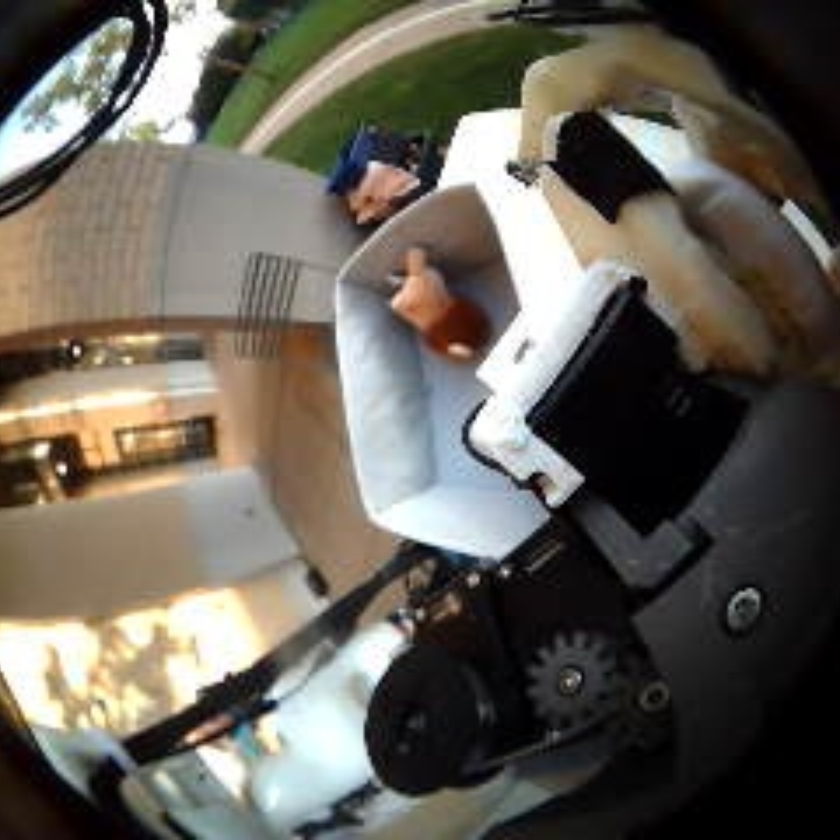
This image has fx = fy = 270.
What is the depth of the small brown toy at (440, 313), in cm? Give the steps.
Actual span ≈ 13.2 cm
Endpoints: (406, 279), (478, 351)
Span in the image = √((478 − 406)² + (351 − 279)²) = 102 px
Depth = focal length × actual span ÷ span in the image = 270 × 13.2 ÷ 102 = 34.9 cm
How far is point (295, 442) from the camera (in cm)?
271.4
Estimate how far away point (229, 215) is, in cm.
89.2
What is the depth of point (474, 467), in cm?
38.3
